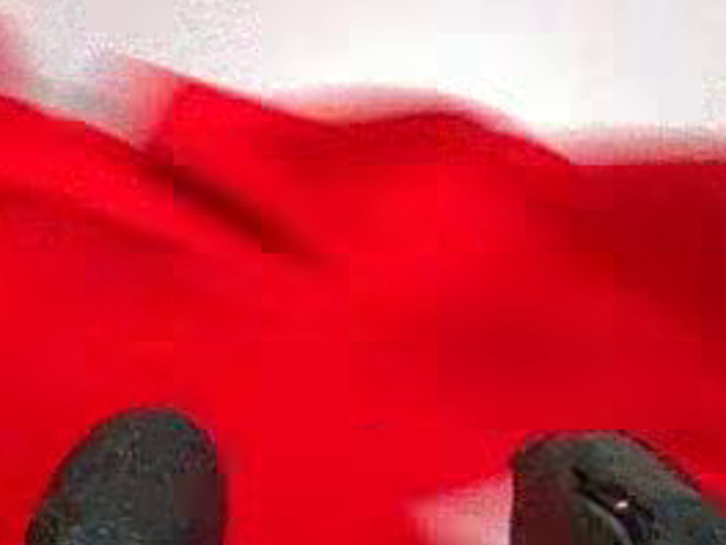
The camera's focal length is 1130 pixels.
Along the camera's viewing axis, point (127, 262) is 9in out.
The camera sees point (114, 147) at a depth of 10in.
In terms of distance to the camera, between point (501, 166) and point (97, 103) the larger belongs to point (97, 103).
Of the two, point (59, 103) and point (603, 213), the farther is point (59, 103).
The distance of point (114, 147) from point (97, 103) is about 1in.
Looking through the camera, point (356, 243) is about 9in away.
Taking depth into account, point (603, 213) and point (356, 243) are 2in apart.
